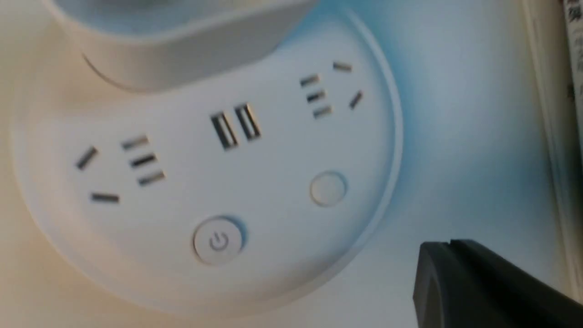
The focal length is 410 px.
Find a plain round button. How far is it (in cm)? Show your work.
Pixel: (329, 188)
Edge pixels: (328, 171), (328, 207)
Apparent span = 207 - 171 = 36 px
Real span ≈ 1.3 cm
Depth = focal length * real span / apparent span = 410 * 1.3 / 36 = 14.8 cm
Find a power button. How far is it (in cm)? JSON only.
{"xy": [217, 240], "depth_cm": 13.4}
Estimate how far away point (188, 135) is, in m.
0.135
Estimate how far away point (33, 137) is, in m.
0.125
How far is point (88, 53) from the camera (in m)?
0.118
